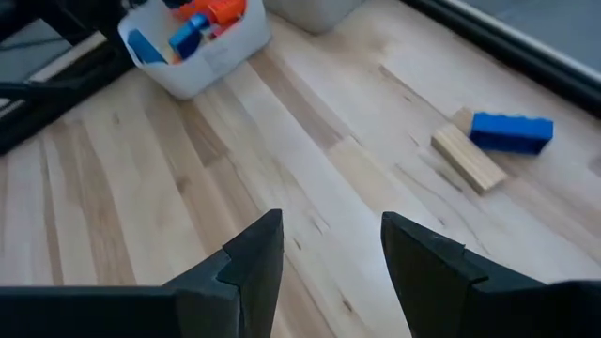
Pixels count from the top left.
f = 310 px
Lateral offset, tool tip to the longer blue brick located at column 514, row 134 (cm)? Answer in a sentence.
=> Taken left-right from the claw, the longer blue brick located at column 514, row 134 is located 18.1 centimetres right.
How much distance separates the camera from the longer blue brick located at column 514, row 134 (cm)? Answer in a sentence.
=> The estimated depth of the longer blue brick located at column 514, row 134 from the camera is 27.5 centimetres.
